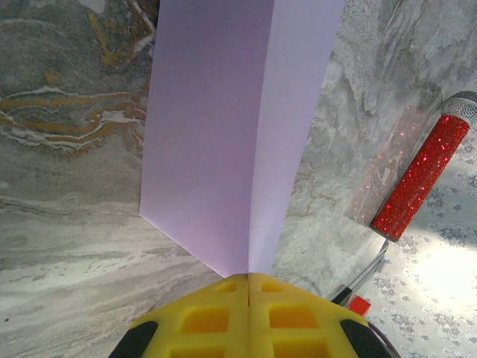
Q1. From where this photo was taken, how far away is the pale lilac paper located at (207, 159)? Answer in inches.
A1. 3.4 in

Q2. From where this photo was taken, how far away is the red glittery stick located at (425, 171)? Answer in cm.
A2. 38.9 cm

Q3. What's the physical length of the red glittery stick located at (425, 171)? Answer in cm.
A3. 18.7 cm

